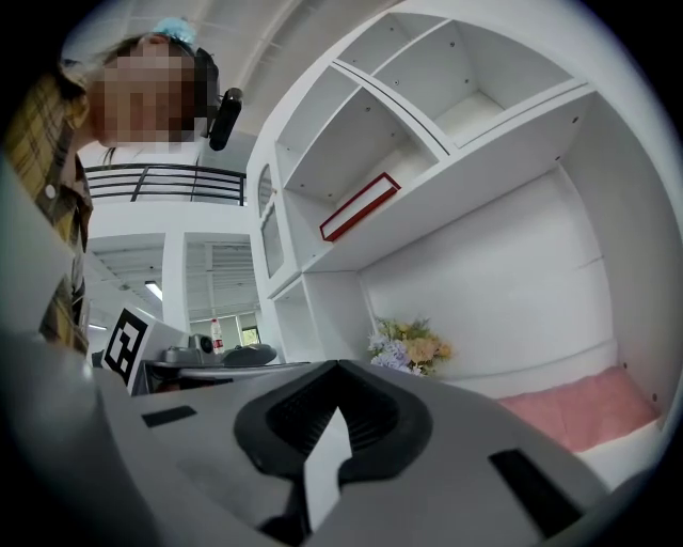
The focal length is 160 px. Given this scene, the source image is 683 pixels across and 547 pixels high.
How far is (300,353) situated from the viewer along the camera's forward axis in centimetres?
62.3

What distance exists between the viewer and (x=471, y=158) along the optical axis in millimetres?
152

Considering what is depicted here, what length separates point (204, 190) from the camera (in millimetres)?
1683

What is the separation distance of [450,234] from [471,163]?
0.779 ft

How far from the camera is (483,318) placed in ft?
1.04

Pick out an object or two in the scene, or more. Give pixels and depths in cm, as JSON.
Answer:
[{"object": "book", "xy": [360, 207], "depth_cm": 26.6}]

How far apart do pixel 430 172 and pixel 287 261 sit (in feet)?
1.34

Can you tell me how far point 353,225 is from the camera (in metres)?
0.29

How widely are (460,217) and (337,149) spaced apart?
15.56 inches

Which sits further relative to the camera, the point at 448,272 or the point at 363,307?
the point at 363,307

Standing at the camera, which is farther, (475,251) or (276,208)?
(276,208)

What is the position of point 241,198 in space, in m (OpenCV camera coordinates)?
(-1.452, -1.138, 1.993)

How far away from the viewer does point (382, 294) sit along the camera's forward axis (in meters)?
0.53

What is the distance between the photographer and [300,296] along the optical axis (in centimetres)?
61.9

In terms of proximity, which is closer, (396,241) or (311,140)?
(396,241)

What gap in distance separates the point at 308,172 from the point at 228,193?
7.526 feet

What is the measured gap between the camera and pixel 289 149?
0.60 meters

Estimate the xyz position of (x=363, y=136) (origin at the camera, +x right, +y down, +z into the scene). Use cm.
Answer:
(6.3, -40.8, 38.1)
